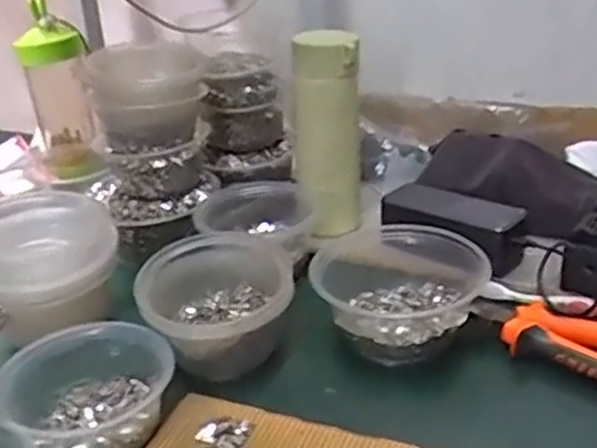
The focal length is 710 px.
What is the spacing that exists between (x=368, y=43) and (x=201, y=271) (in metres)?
0.431

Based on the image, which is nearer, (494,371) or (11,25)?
(494,371)

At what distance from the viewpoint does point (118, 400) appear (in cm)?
50.1

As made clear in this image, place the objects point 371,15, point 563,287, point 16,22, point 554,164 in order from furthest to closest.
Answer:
point 16,22 > point 371,15 > point 554,164 > point 563,287

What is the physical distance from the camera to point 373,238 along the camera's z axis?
25.85 inches

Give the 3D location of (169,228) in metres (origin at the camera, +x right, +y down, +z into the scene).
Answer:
(-0.120, 0.004, 0.656)

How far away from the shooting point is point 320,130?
68.5 cm

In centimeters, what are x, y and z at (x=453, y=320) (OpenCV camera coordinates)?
(11.9, 7.4, 54.3)

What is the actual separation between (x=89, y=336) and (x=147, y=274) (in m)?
0.064

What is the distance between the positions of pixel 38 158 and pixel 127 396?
0.474 metres

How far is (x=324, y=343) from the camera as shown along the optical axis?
55.3 cm

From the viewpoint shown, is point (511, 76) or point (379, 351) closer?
point (379, 351)

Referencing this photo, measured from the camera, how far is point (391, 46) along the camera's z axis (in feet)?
2.828

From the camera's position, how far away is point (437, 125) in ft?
2.725

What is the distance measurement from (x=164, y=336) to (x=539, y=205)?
0.371 metres

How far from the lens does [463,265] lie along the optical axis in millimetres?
623

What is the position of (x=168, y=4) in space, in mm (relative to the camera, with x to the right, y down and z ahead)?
(-175, -294, 952)

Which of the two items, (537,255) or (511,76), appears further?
(511,76)

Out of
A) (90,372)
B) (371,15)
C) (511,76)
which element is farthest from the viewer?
(371,15)

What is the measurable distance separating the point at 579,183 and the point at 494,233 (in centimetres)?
11.7

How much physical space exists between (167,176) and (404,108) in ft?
1.029

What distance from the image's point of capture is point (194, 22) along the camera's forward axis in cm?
73.1

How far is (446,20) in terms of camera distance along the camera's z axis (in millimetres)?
751
